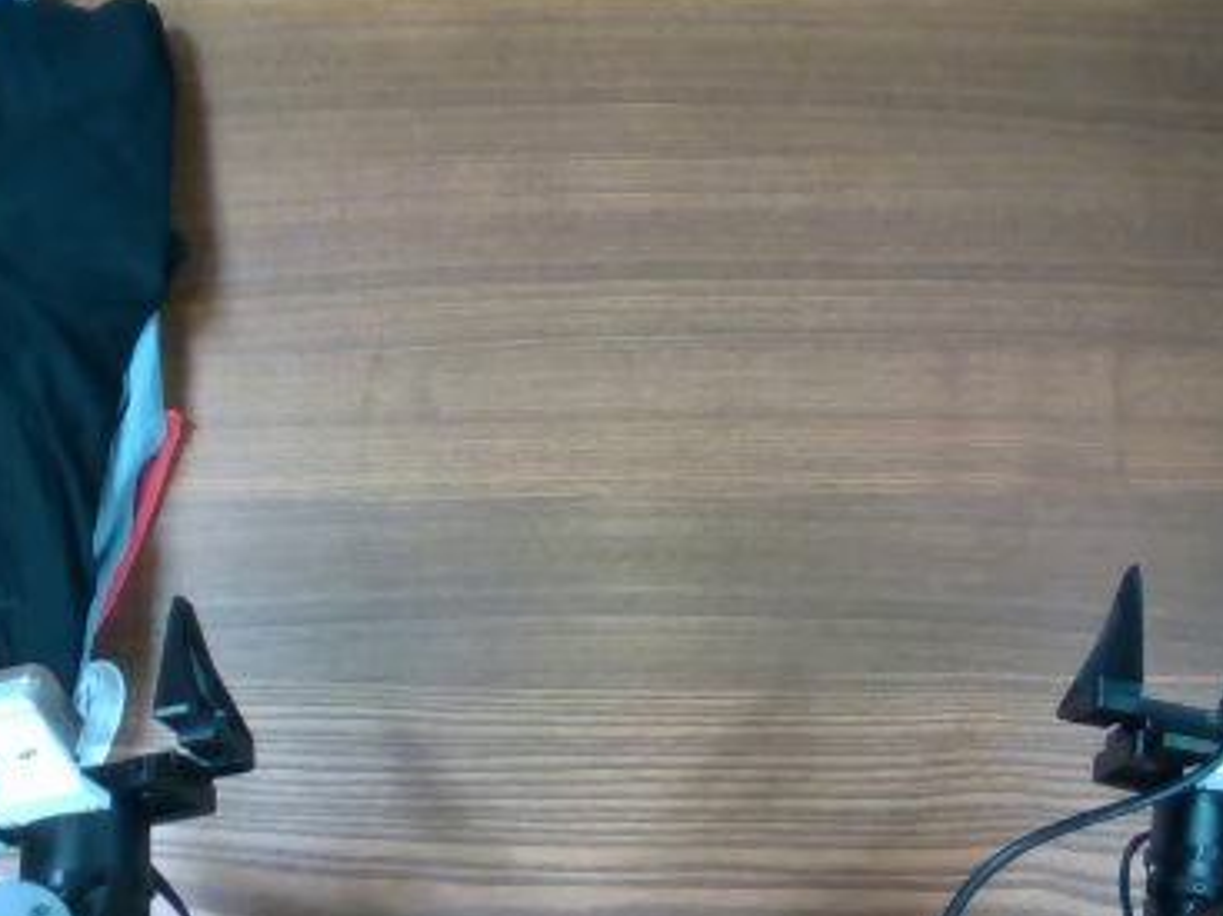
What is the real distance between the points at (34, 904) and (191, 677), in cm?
13.8
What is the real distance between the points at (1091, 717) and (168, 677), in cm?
42.8
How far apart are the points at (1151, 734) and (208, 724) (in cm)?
42.7
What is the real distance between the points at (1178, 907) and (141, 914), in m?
0.460
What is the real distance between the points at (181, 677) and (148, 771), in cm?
4.6
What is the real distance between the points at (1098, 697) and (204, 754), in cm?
41.4
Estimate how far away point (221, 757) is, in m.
0.727
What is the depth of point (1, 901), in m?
0.596
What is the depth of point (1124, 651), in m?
0.699
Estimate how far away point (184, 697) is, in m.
0.689
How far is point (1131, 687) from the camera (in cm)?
68.6
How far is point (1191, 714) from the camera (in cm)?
68.2
